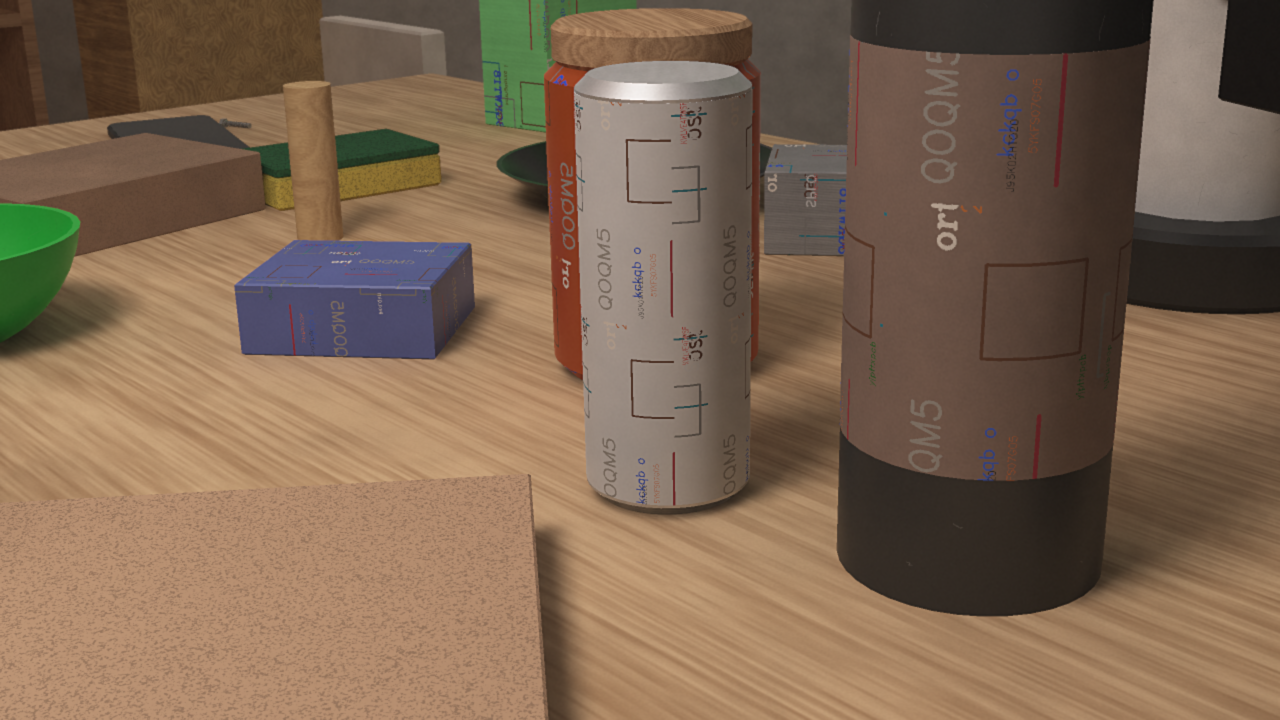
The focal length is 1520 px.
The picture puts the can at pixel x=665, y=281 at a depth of 44.6 centimetres.
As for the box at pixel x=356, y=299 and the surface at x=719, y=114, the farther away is the box at pixel x=356, y=299.
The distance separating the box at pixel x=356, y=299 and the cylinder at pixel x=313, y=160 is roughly 19.4 centimetres.
